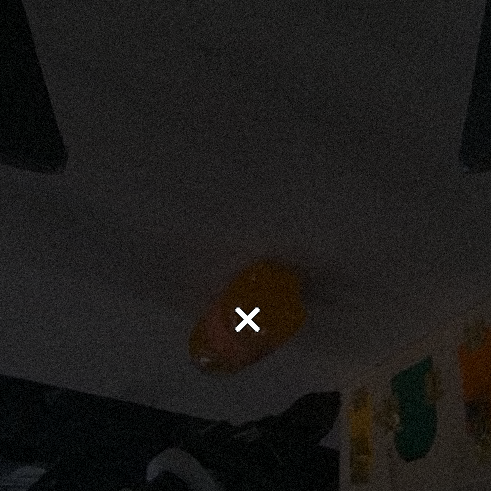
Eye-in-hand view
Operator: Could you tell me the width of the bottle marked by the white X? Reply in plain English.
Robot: About 2.0 inches across.
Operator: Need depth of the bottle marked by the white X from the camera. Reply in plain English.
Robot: Roughly 14.1 inches from the viewpoint.
